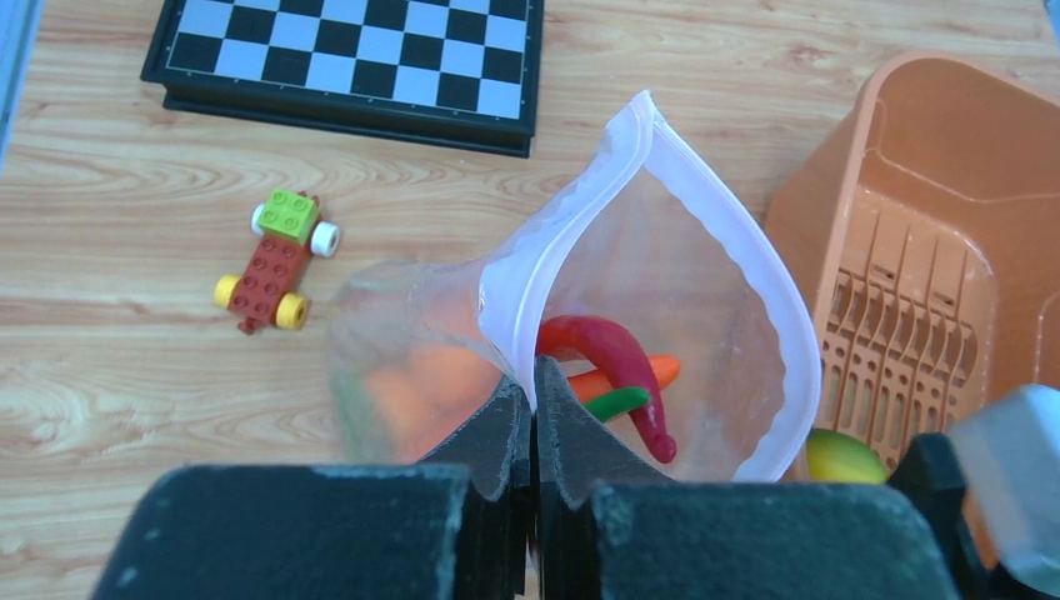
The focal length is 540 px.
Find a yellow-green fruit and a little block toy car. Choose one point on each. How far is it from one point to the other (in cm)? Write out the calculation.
Yellow-green fruit: at (844, 461), depth ~ 37.0 cm
Little block toy car: at (255, 294), depth ~ 39.8 cm
Offset in the image plane ~ 43.7 cm
Depth offset = 39.8 - 37.0 = 2.8 cm
Distance = sqrt(offset in the image plane**2 + depth offset**2) = sqrt(43.7**2 + 2.8**2) = 43.8 cm
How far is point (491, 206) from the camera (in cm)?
48.0
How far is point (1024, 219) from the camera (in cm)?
47.9
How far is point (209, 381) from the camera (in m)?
0.402
